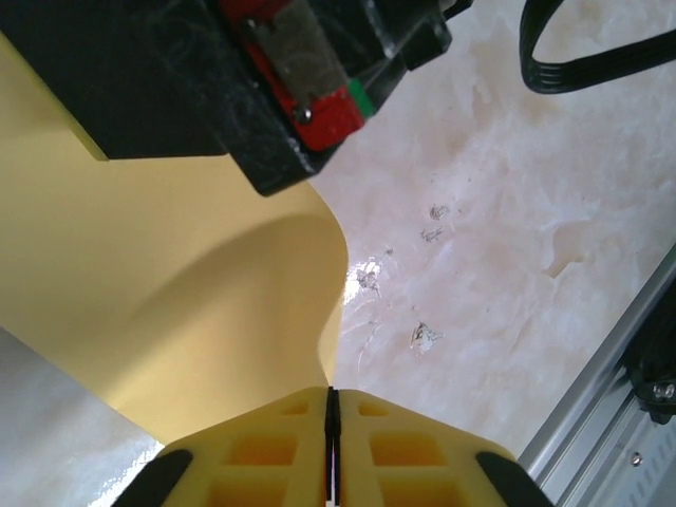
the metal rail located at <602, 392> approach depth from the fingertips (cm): 13.1
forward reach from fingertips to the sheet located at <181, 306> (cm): 4.4
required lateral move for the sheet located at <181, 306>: left
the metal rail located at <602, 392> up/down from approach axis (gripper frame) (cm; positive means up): -12.2
